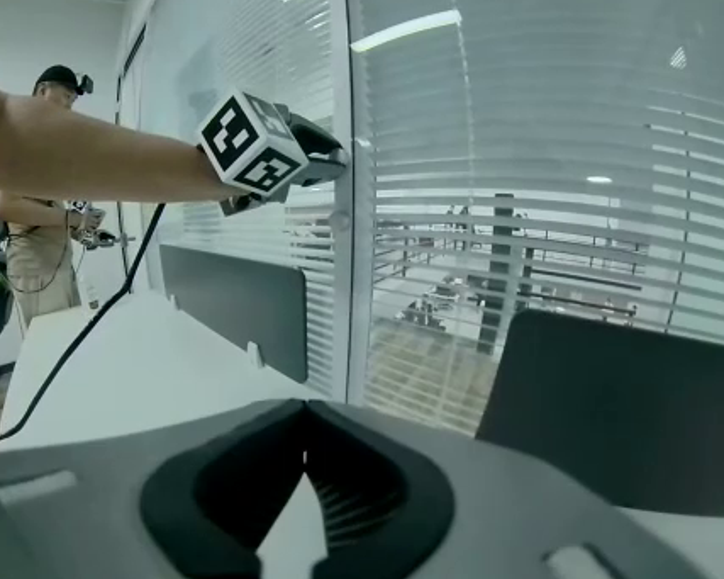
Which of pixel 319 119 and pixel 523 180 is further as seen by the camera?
pixel 319 119

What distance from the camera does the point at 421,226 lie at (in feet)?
1.108

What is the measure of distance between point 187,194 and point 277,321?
0.309 meters

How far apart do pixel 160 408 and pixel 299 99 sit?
619 millimetres

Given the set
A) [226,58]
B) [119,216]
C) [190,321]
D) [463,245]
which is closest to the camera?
[463,245]

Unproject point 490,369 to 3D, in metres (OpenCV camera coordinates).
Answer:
(0.169, 0.103, 0.324)

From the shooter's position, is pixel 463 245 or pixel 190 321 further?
pixel 190 321

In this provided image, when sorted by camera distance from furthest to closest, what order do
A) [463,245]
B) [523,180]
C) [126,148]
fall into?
[463,245], [523,180], [126,148]

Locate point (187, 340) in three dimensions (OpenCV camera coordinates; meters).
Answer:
(-0.466, 0.147, 0.586)

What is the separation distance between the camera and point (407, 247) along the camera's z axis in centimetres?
35.2

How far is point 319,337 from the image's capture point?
453mm

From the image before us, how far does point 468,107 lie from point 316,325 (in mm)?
399

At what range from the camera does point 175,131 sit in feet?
2.028

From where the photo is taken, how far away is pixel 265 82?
398mm

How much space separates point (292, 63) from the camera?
36.0 centimetres

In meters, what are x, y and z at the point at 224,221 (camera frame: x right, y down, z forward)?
(-0.331, -0.166, 0.549)

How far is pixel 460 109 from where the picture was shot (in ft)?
0.901

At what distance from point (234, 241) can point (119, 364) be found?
42.4 cm

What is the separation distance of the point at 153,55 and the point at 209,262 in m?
1.161

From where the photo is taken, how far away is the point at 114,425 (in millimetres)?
286

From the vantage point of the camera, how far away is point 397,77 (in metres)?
0.298

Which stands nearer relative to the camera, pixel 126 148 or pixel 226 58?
pixel 126 148

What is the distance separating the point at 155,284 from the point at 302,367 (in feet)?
3.330
